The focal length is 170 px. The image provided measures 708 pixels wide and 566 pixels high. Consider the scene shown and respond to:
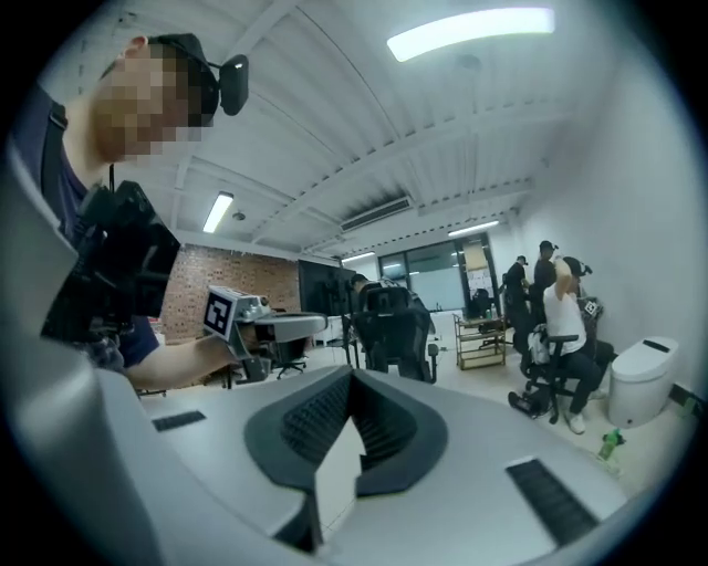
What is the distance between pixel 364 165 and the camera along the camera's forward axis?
1.847m

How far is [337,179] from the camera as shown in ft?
6.805

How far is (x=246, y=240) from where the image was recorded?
134.09 inches

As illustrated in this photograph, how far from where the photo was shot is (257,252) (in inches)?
141.91

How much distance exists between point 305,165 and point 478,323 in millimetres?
3135

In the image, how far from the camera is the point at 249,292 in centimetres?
331.7

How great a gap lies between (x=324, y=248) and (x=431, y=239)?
118.11 inches

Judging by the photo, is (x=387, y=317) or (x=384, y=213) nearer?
(x=387, y=317)

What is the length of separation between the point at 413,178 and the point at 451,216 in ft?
6.650

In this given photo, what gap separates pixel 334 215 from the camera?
3.282 metres

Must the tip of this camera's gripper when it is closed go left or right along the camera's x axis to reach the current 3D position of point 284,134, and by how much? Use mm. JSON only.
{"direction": "left", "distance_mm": 708}

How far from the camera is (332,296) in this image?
218.1cm

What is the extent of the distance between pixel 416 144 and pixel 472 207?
8.809 feet

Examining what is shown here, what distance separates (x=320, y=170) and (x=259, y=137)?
2.946 feet

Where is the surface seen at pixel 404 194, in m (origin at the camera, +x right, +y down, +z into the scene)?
(0.936, -1.540, 2.720)

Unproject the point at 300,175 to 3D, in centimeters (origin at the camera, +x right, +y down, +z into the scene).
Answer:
(-72.0, -146.4, 205.1)

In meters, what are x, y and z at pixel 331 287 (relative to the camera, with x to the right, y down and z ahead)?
(-0.267, 0.104, 2.136)

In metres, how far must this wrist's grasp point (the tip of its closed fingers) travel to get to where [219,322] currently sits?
0.224

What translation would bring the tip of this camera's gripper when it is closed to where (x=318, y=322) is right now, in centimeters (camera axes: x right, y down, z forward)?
(-4.2, 0.8, 12.7)

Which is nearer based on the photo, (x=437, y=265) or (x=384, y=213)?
(x=384, y=213)

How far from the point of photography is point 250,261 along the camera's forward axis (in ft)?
11.371

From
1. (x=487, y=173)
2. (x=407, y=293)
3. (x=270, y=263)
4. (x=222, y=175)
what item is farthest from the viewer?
(x=270, y=263)

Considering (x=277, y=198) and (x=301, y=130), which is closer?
(x=301, y=130)

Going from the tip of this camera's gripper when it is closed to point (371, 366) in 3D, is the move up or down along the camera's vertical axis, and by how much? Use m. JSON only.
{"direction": "down", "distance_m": 0.584}

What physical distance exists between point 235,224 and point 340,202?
2195 mm

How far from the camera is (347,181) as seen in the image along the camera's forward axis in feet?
6.651

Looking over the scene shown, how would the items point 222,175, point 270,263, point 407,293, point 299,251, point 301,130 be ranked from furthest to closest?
point 299,251 > point 270,263 > point 222,175 > point 301,130 > point 407,293
